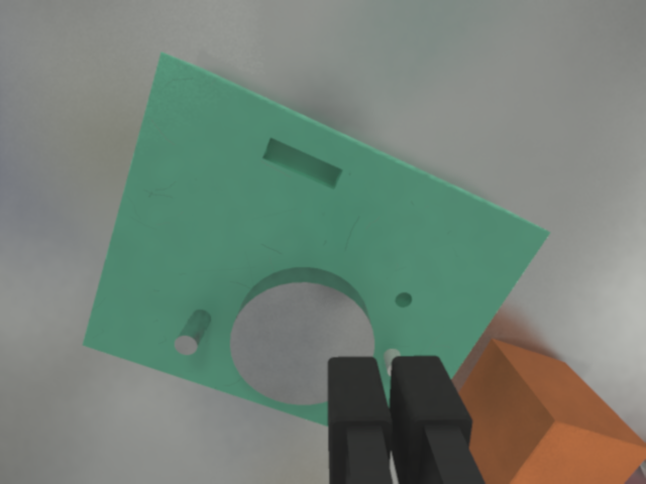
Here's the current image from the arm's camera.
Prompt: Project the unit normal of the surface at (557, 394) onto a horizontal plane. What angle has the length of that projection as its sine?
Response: About 90°

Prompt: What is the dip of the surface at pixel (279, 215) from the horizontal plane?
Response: About 0°

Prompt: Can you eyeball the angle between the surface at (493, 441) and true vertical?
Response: About 0°

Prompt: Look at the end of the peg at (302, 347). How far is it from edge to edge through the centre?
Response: About 5cm

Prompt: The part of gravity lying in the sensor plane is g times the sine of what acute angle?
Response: About 19°

